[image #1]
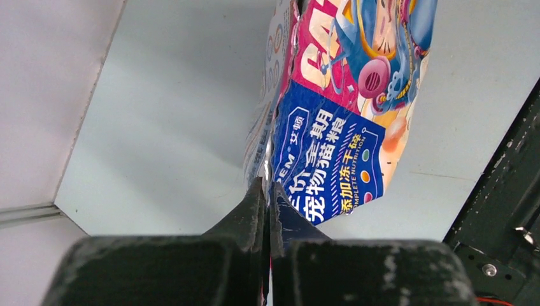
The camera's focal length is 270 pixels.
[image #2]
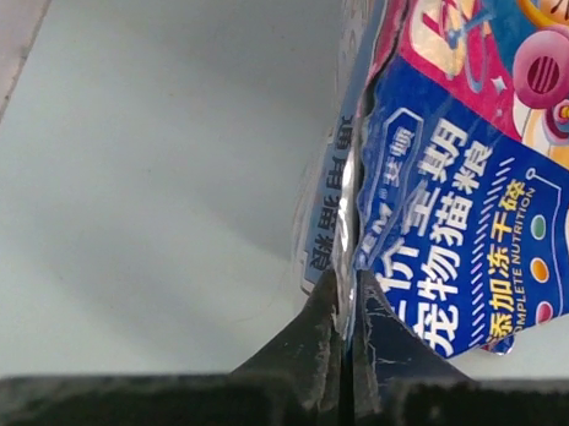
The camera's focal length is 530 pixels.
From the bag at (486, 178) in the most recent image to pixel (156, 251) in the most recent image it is 38.6 cm.
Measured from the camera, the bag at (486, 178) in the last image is 19.0 cm away.
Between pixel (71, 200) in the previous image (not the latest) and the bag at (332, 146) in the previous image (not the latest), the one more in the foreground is the bag at (332, 146) in the previous image (not the latest).
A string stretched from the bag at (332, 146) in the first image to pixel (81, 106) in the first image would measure 63.2 cm.
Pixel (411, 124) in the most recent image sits 16.0 cm from the camera.
